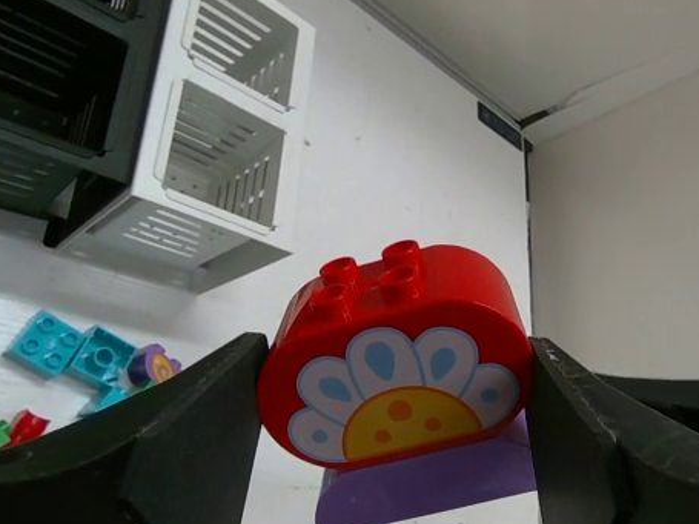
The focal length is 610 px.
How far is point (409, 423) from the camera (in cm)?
13.9
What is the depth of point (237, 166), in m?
0.450
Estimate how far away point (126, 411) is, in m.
0.094
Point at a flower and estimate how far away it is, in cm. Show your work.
Location: (401, 394)
Edge pixels: (305, 407), (500, 364)
Size in the image = √((500 − 305)² + (407 − 364)²) = 200 px
Actual size ≈ 4.5 cm
Distance from the camera = focal length × actual size ÷ size in the image = 610 × 4.5 ÷ 200 = 13.7 cm
